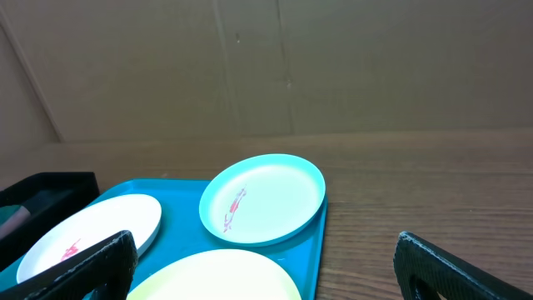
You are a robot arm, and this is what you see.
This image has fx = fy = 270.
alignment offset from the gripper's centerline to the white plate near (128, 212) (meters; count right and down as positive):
[-0.22, 0.21]
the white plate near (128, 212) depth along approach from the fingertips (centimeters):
29
